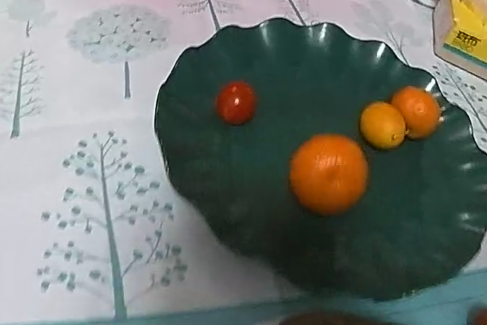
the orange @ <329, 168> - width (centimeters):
4.7
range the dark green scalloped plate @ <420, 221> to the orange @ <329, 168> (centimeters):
8.0
